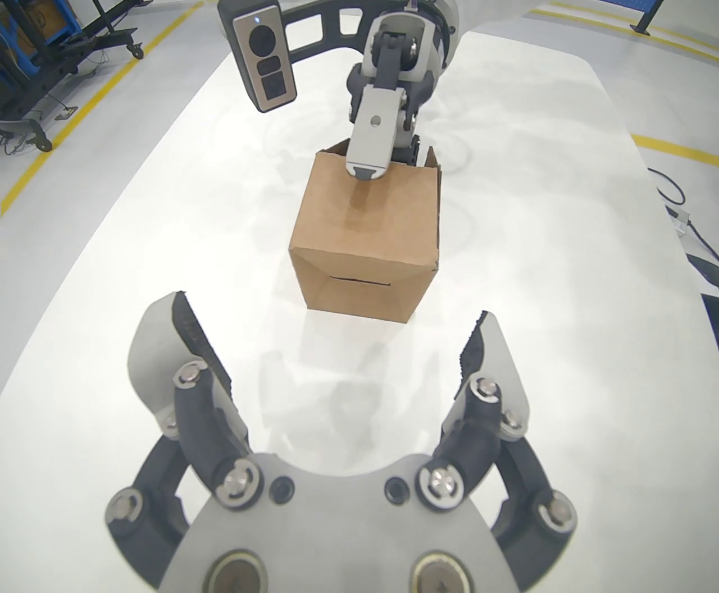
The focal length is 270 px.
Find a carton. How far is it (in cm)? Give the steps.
Position in the image: (369, 236)
Endpoints: (294, 228), (438, 237)
Apparent size = sqrt((438 - 294)^2 + (237 - 228)^2) = 144 px
Physical size ≈ 8.2 cm
Distance = focal length * physical size / apparent size = 270 * 8.2 / 144 = 15.4 cm
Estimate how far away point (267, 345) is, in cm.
20.3
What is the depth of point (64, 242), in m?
1.032
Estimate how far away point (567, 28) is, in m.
1.731
